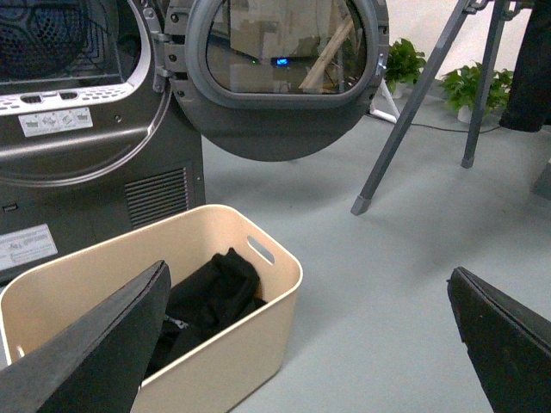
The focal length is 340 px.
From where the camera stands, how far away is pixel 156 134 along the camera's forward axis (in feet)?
2.545

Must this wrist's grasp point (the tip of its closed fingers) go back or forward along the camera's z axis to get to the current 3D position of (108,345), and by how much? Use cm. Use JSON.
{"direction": "back", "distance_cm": 3.2}

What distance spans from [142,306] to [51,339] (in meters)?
0.019

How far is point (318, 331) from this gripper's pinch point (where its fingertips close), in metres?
0.632

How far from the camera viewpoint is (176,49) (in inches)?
26.56

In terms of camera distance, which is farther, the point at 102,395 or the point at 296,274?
the point at 296,274

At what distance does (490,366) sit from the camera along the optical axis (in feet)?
0.272

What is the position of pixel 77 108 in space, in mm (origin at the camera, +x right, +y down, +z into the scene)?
(-402, -209, 691)

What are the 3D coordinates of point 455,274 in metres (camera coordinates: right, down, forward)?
(0.051, 0.018, 0.097)

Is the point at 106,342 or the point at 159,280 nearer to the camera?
the point at 106,342

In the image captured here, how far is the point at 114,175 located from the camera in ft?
2.523

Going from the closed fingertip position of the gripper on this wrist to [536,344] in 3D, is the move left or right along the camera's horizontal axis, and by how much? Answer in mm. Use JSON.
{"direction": "right", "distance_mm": 44}

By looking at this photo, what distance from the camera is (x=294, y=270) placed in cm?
53.5

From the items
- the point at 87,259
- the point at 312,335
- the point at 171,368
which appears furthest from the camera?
the point at 312,335

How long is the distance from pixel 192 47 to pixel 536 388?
0.731 metres

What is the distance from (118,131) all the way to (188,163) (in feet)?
0.577

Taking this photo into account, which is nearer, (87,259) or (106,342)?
(106,342)

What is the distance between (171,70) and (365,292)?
644 mm

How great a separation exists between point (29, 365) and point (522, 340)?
3.85 inches

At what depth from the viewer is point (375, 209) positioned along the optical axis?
3.734 ft

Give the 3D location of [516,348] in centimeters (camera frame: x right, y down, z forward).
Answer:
(5.3, 3.0, 7.5)

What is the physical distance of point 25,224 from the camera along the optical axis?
71.2 cm

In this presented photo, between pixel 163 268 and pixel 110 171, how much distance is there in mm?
752

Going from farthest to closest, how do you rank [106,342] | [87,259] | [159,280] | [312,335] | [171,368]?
[312,335]
[87,259]
[171,368]
[159,280]
[106,342]

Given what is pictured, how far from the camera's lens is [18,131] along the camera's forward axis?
647mm

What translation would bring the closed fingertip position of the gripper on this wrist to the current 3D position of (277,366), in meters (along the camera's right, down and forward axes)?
(-0.006, 0.242, 0.471)

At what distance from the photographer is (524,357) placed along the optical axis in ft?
0.240
